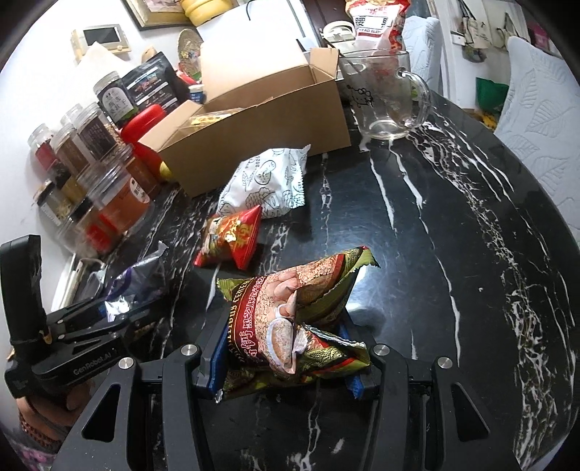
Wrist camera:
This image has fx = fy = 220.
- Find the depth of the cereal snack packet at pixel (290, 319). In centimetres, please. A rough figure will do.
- Roughly 8 cm from the viewpoint.
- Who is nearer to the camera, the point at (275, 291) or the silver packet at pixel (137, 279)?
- Going with the point at (275, 291).
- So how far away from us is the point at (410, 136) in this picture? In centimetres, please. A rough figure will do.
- It's about 22 cm away.
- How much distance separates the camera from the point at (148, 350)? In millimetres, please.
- Looks like 164 mm.
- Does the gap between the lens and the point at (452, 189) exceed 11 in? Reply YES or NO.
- NO.
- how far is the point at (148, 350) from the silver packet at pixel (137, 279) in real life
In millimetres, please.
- I get 72 mm.
